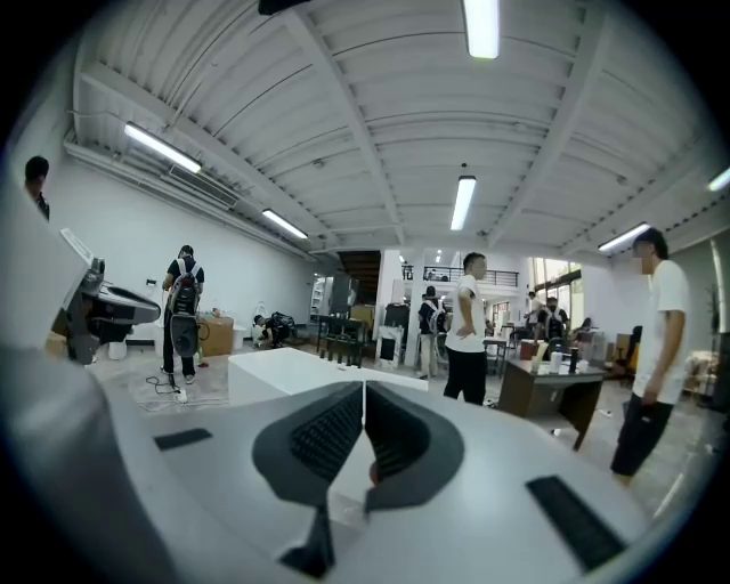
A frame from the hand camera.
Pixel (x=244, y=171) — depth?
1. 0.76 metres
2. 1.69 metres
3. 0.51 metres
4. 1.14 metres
2
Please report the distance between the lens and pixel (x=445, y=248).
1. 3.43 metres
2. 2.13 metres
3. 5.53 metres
1
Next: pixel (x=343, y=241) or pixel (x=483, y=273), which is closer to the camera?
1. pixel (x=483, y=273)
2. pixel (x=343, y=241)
1
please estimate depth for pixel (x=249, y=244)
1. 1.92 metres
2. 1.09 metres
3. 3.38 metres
3
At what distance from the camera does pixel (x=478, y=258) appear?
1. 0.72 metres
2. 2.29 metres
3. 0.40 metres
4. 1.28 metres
4
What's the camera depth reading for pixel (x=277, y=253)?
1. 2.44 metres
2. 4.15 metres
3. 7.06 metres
2
